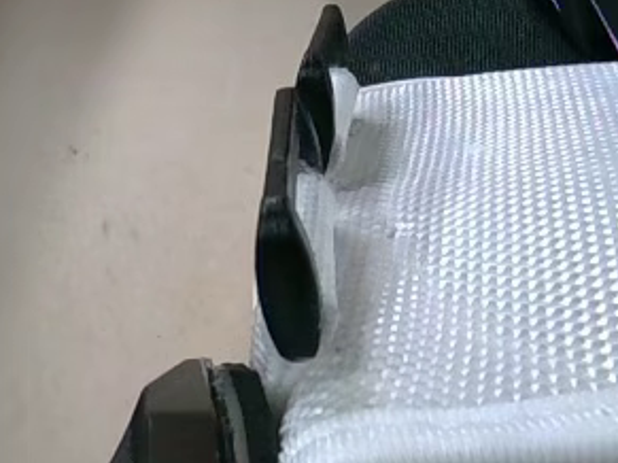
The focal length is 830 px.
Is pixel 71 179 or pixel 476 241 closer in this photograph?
pixel 476 241

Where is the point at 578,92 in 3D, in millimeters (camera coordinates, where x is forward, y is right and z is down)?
(111, 32, -17)

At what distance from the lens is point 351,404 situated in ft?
0.22

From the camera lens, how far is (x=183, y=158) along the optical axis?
139 millimetres

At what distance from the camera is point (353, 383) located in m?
0.07

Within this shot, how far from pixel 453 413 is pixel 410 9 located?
0.357ft

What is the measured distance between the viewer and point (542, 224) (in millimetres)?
90

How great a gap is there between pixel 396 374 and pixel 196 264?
2.30 inches

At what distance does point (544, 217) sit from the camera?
9.1cm

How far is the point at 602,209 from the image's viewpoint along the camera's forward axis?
0.09 meters

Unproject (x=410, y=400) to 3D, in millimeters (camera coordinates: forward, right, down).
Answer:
(68, 8, 14)

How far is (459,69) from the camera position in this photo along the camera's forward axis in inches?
5.69

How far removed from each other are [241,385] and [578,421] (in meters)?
0.03

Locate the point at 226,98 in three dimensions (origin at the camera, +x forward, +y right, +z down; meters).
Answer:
(0.148, -0.015, -0.023)

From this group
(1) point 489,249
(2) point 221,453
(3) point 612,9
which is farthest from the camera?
(3) point 612,9

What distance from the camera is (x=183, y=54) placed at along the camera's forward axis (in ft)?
0.52

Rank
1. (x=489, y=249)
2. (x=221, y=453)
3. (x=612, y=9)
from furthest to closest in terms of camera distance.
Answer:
(x=612, y=9), (x=489, y=249), (x=221, y=453)

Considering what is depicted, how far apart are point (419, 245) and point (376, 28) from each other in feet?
0.27

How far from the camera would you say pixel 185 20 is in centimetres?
16.5

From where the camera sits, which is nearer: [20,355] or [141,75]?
[20,355]

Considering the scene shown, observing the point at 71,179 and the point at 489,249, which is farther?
the point at 71,179

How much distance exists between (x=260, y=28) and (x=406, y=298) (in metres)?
0.09
